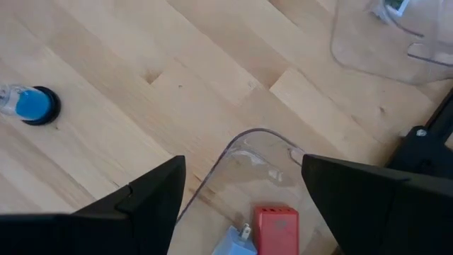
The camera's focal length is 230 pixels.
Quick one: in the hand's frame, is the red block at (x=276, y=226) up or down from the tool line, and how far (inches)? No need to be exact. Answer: 5 in down
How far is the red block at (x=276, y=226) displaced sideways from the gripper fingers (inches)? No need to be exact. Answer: 2 in right
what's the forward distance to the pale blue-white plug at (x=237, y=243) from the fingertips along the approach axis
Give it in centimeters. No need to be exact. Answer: approx. 8 cm
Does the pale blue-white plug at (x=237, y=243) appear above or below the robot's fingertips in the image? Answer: below
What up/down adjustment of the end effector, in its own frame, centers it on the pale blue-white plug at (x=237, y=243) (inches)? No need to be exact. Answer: 5 in down
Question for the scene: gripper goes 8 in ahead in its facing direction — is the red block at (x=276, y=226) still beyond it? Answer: no
